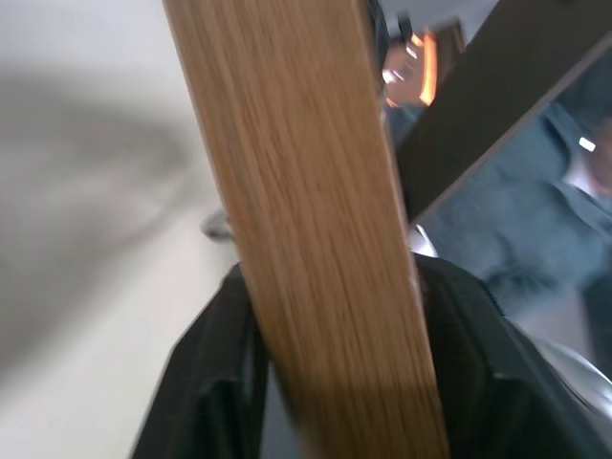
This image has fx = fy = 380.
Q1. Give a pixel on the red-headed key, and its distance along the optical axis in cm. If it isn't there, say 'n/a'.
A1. n/a

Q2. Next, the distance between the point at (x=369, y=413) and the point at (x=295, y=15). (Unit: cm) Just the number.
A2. 7.0

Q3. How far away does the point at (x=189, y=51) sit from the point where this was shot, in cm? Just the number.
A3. 6.7

